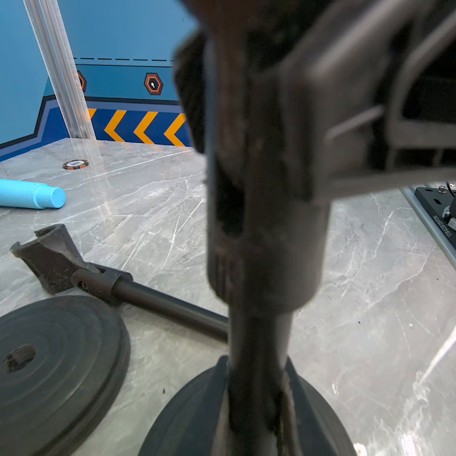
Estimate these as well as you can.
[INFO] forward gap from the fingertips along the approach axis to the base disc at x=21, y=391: 2.4 centimeters
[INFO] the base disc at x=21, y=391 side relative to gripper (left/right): left
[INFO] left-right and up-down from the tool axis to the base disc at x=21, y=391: left: 12.9 centimeters, down: 5.2 centimeters
